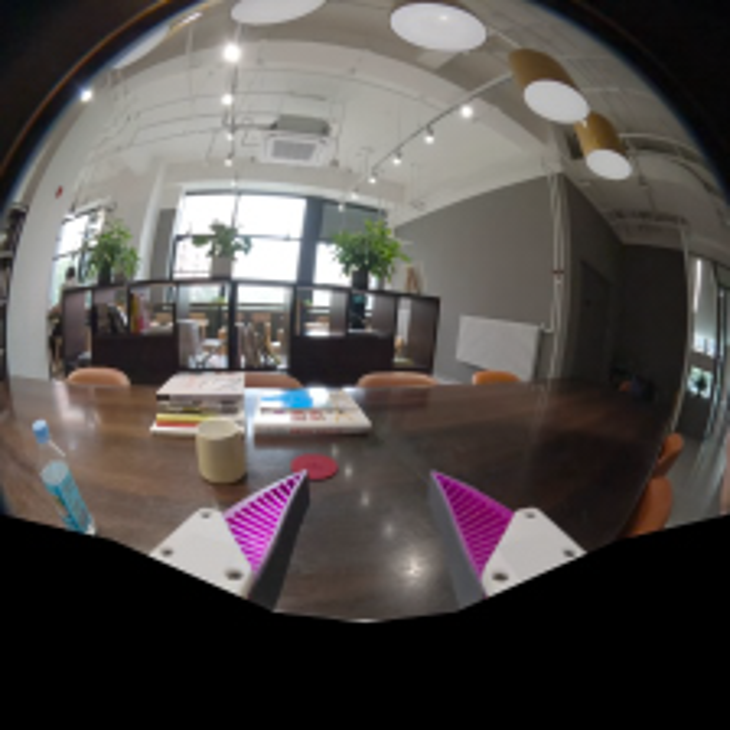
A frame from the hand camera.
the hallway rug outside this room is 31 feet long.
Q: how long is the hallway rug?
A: the hallway rug is 31 feet long.
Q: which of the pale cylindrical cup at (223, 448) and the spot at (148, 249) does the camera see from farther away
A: the spot at (148, 249)
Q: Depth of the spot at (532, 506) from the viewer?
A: approximately 0.39 metres
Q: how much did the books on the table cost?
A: can't tell from the photo
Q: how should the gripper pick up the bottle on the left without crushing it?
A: close gently around the middle of the bottle and lift it straight up.
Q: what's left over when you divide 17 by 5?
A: a remainder of 2
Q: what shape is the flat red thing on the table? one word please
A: round
